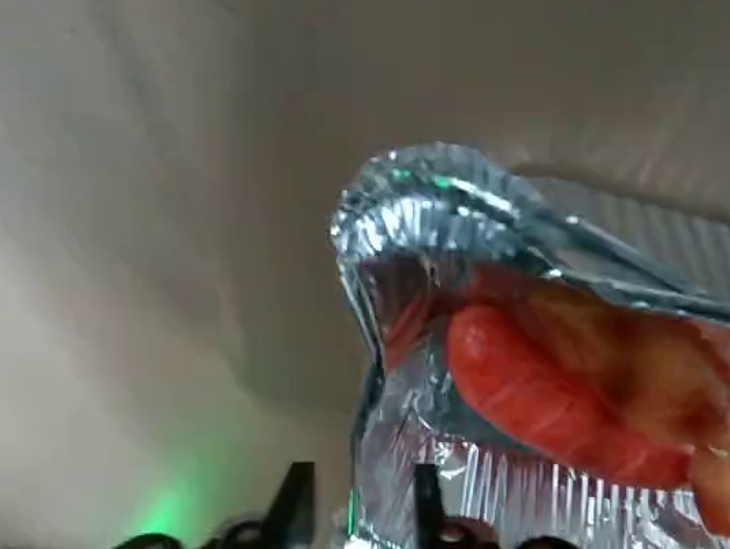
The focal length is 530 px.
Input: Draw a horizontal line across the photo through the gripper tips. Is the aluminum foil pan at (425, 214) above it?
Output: Yes.
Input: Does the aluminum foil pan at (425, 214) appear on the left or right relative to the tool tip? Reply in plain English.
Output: For alignment with the aluminum foil pan at (425, 214), the direction of travel is right.
